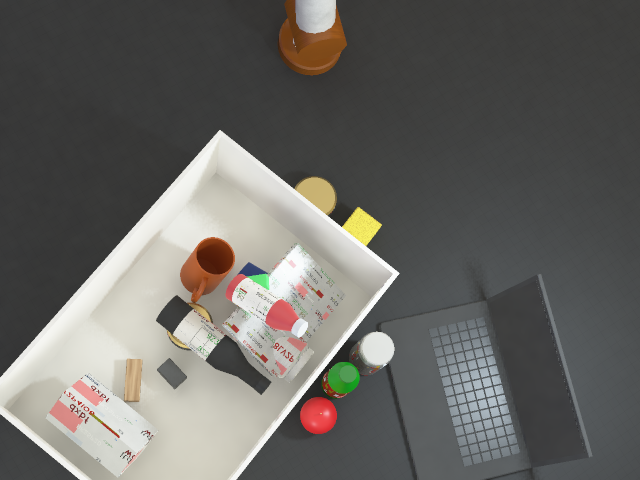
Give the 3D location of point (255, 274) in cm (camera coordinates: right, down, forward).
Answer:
(-11.8, 6.3, 206.7)

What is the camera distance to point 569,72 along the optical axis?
91.51 inches

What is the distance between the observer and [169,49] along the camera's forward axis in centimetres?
222.7

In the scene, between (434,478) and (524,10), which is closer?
(434,478)

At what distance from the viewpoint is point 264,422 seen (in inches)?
81.68

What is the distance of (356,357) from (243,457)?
27.6cm

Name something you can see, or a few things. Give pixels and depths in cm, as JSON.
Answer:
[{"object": "block", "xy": [172, 373], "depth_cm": 204.3}, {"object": "laptop", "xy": [486, 387], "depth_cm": 213.3}]

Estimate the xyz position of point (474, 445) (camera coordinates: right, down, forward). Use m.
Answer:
(0.288, 0.383, 2.103)

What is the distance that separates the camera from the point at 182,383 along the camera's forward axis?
6.800 ft

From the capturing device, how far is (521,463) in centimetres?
210.7

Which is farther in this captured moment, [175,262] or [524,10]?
[524,10]

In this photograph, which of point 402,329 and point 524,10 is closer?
point 402,329

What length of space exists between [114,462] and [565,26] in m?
1.263

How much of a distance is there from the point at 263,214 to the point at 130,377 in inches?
15.69

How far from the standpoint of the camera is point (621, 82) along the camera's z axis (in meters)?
2.334

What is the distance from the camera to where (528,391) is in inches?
81.80

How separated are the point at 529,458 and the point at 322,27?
2.922ft

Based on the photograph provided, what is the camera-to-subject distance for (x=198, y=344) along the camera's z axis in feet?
6.567
